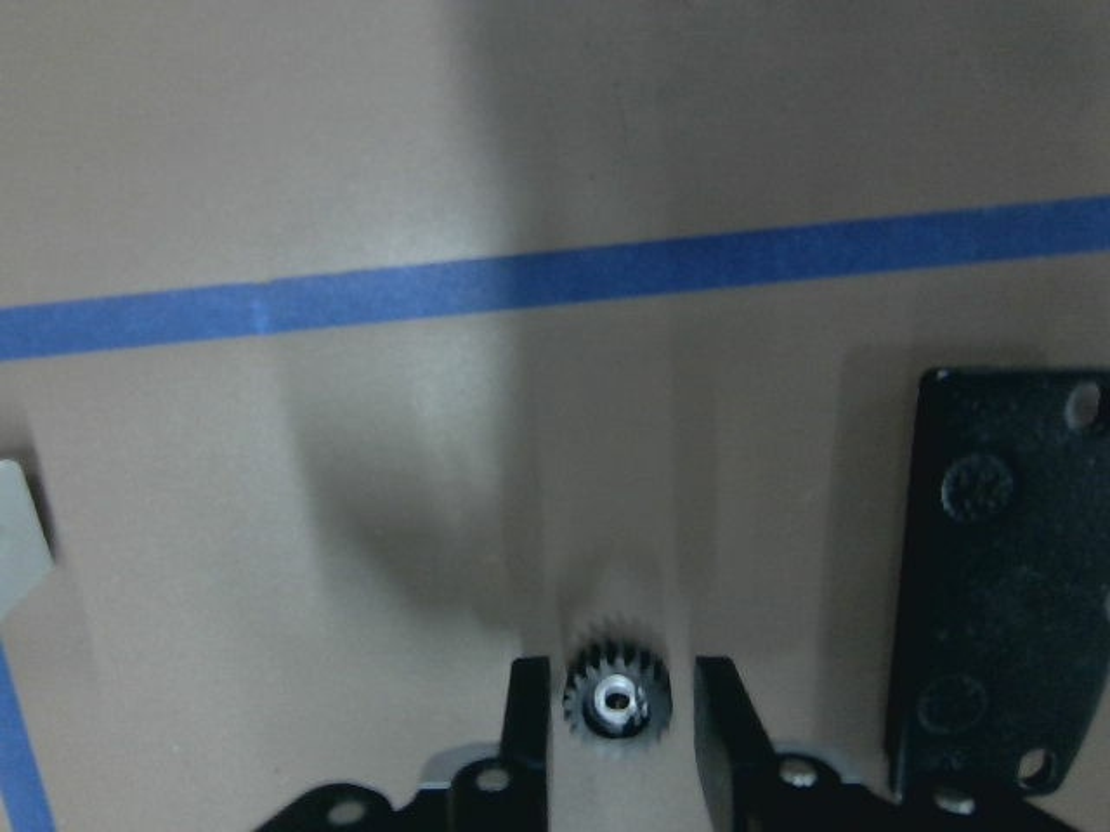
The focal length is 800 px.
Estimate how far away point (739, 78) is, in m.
0.14
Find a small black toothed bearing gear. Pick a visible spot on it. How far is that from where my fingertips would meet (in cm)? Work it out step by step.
Where the fingertips would meet: pixel (622, 707), depth ~ 16.0 cm
Small black toothed bearing gear: pixel (618, 683), depth ~ 16.2 cm
Ahead = object depth - fingertip depth = 16.2 - 16.0 = 0.2 cm
Right of the fingertips ~ -0.1 cm
Down from the fingertips ~ -0.4 cm
Straight-line distance = sqrt(ahead**2 + right**2 + down**2) = sqrt(0.2**2 + (-0.1)**2 + (-0.4)**2) = 0.5 cm
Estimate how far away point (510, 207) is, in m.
0.15
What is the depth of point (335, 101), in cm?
14.2
